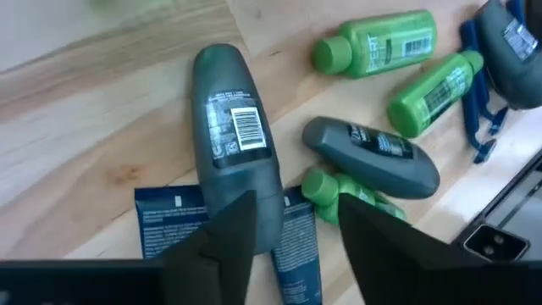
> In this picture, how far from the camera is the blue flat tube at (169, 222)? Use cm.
about 15.5 cm
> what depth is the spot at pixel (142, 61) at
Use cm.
about 14.3 cm
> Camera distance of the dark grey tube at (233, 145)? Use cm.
about 13.7 cm
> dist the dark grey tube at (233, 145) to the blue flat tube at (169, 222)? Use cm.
about 6.0 cm
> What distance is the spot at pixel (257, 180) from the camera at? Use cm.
about 14.0 cm
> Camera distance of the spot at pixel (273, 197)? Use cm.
about 14.4 cm
